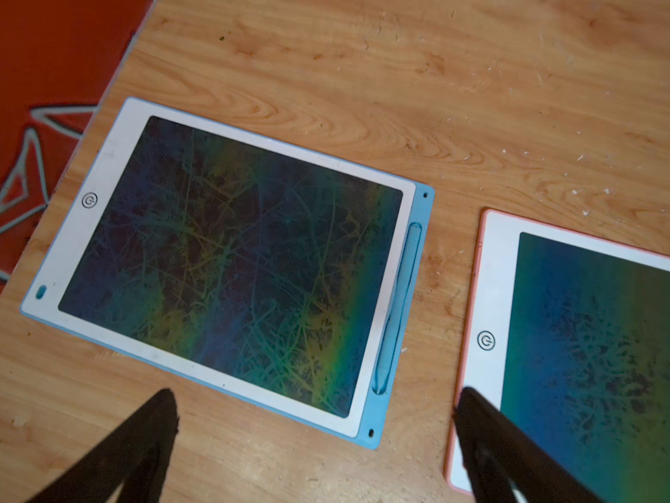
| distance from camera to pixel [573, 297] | 22.9 cm |
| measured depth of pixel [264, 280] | 21.5 cm |
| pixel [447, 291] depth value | 22.7 cm |
